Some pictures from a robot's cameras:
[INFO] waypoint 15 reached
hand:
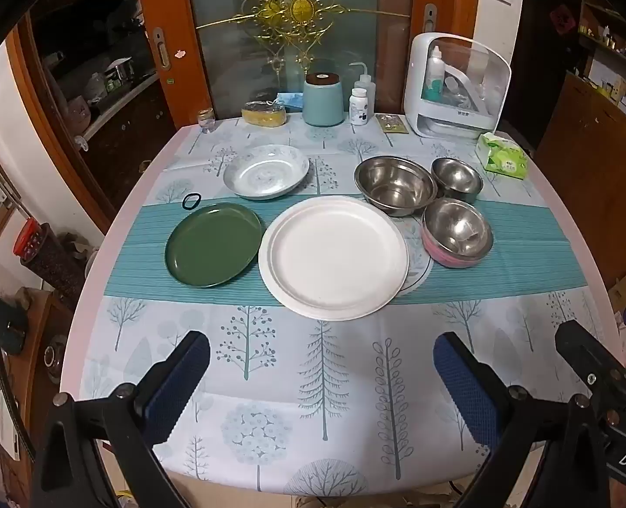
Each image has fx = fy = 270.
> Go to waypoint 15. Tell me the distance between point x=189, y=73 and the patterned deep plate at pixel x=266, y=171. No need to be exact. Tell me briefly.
Close to 46 centimeters.
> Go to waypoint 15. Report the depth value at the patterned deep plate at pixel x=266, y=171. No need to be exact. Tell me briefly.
Around 55 centimeters.
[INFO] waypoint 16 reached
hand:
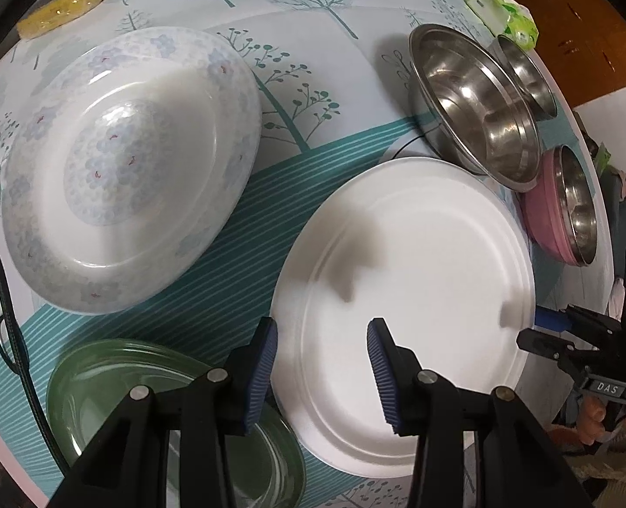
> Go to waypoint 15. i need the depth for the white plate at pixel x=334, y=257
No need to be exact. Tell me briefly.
Its depth is about 41 centimeters.
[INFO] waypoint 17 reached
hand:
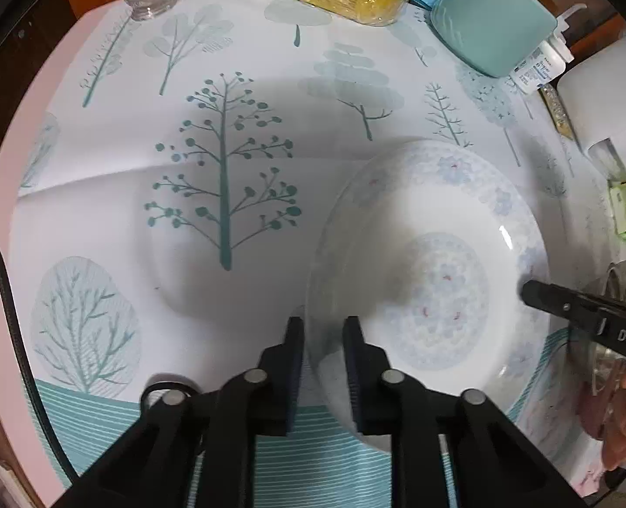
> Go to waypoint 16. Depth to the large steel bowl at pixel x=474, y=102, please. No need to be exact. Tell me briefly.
The large steel bowl at pixel x=474, y=102 sits about 16 centimeters away.
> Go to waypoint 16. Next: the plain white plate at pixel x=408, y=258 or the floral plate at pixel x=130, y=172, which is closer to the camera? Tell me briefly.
Pretty sure it's the floral plate.
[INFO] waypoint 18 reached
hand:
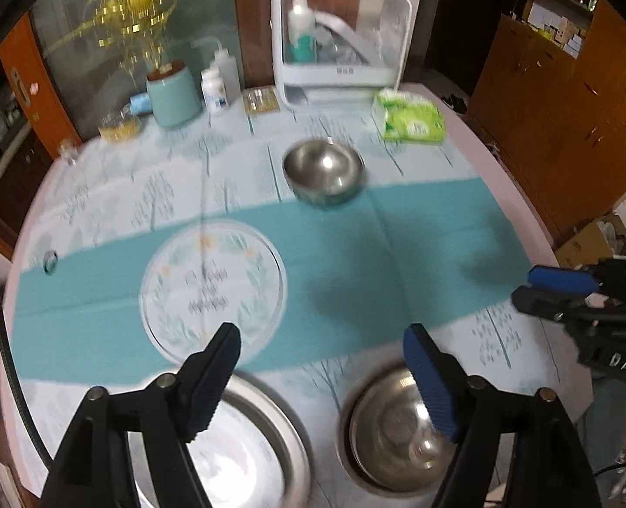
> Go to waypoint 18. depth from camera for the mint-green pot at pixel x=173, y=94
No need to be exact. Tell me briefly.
Looks like 42 centimeters.
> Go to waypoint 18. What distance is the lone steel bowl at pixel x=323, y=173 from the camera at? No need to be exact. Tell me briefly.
It's 37 centimeters away.
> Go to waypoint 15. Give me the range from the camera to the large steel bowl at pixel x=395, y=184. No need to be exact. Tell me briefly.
It's roughly 49 centimeters from the lens.
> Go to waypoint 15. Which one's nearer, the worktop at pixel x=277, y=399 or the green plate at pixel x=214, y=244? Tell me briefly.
The worktop.
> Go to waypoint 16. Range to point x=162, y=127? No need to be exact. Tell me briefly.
About 11 centimeters from the camera.
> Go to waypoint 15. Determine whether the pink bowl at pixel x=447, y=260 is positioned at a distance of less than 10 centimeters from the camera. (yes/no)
no
